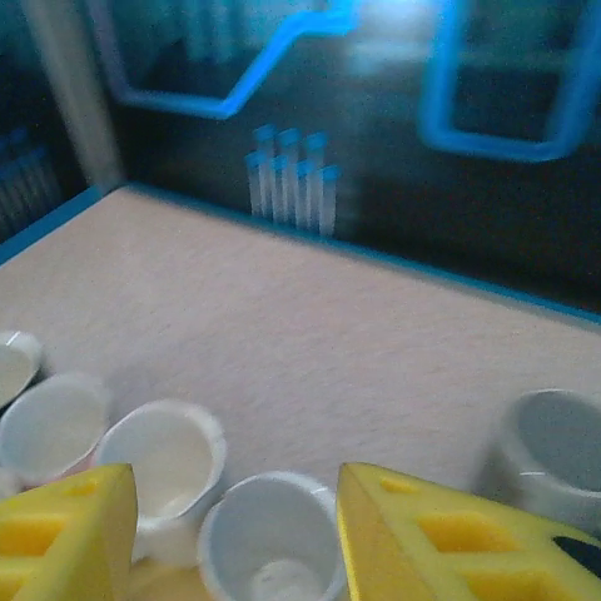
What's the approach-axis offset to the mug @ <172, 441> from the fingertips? Approx. 8 inches.
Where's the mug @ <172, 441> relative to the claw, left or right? Left.
